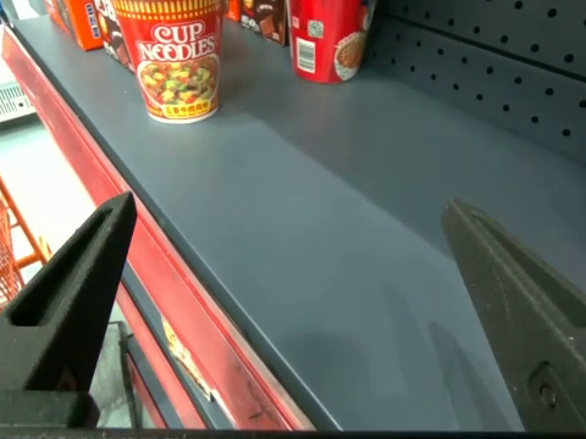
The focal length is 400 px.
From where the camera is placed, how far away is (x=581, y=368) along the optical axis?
7.5cm

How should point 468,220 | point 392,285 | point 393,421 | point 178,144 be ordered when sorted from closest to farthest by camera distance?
point 468,220 < point 393,421 < point 392,285 < point 178,144

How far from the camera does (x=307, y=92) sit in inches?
16.12

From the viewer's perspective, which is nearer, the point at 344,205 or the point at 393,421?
the point at 393,421

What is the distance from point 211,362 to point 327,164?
0.575ft

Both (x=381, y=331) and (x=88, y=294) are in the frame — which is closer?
(x=88, y=294)

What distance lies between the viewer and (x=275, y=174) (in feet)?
1.033

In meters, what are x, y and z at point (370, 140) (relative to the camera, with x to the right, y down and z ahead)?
(0.066, -0.068, 0.353)

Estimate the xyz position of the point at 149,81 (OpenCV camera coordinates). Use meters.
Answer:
(-0.119, -0.115, 0.327)

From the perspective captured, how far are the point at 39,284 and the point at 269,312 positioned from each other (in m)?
0.160

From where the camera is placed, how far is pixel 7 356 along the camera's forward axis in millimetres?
66

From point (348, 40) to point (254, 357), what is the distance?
316mm

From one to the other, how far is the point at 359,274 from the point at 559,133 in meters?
0.223

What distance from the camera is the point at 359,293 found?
244 millimetres

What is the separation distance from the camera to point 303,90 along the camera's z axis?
1.349 ft

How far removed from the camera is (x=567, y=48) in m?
0.318

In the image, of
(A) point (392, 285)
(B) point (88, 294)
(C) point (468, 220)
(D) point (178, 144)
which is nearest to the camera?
(B) point (88, 294)

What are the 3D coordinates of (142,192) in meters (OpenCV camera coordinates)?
(-0.115, -0.021, 0.300)

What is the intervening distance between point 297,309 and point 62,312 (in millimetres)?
168

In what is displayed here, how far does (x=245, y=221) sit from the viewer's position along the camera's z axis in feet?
0.916

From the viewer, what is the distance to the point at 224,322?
22.3cm

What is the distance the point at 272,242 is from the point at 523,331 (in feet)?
0.615

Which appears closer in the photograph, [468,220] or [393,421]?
[468,220]
